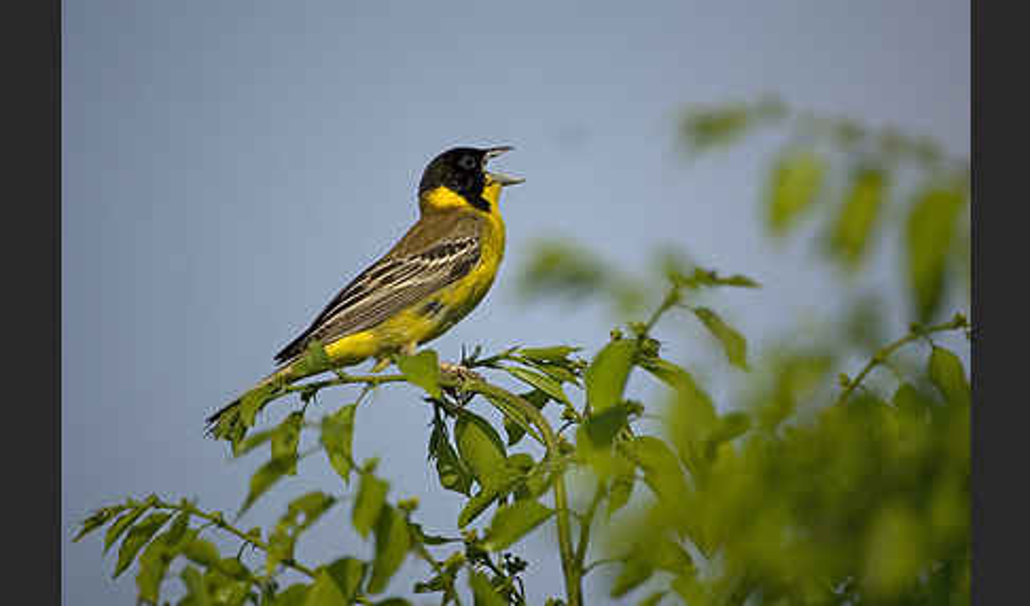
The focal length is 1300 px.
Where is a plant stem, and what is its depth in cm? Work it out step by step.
Pixel: (234, 530)
Opposite edges: (157, 501), (314, 573)
Size in pixels = √((314 − 157)² + (573 − 501)²) = 173 px
True size ≈ 7.6 cm
Depth = focal length × true size / size in pixels = 1300 × 7.6 / 173 = 57.1 cm
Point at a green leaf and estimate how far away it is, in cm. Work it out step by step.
Pixel: (931, 244)
Opposite edges: (920, 318), (939, 187)
Size in pixels = √((939 − 920)² + (318 − 187)²) = 132 px
True size ≈ 4.7 cm
Depth = focal length × true size / size in pixels = 1300 × 4.7 / 132 = 46.3 cm
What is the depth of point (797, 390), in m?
0.49
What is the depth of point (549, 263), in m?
0.51
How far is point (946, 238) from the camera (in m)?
0.46
